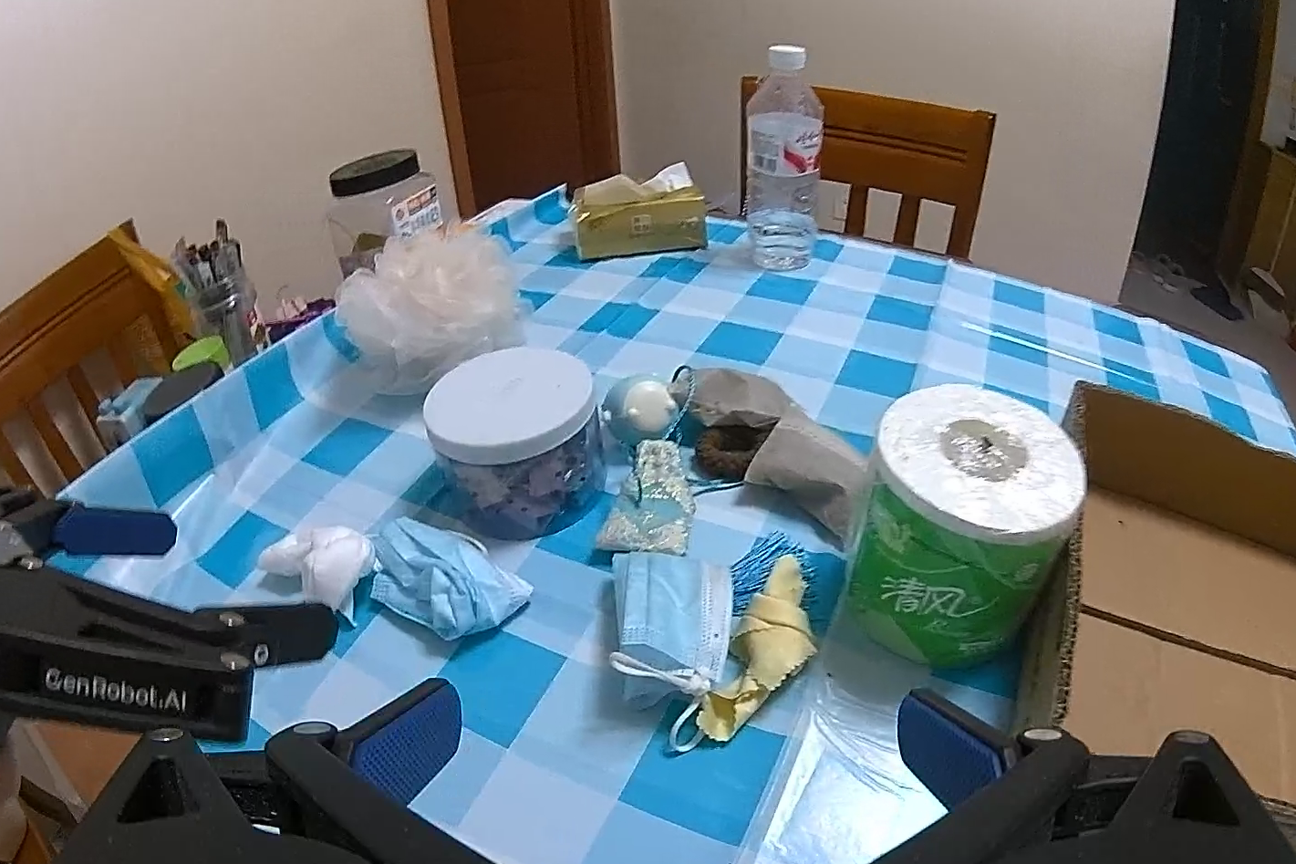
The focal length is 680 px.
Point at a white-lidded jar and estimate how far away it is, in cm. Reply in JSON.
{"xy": [514, 440], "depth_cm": 32.9}
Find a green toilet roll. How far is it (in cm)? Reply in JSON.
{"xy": [976, 485], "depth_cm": 25.4}
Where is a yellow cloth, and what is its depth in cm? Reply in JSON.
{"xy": [773, 633], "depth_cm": 29.8}
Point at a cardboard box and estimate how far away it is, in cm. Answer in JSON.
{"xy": [1224, 588], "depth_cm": 31.0}
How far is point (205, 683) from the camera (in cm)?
11.5
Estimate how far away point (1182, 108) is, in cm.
226.7
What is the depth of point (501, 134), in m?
2.01
